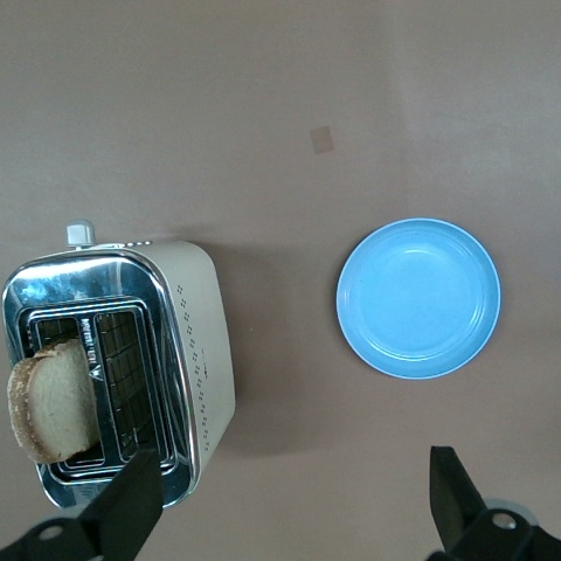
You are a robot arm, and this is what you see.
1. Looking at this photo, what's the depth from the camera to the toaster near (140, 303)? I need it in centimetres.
That's 39.0cm.
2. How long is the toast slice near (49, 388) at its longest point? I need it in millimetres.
I'd put the toast slice near (49, 388) at 96mm.
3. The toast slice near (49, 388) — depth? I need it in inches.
Estimated at 14.9in.
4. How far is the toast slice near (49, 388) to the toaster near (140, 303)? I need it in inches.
roughly 4.0in
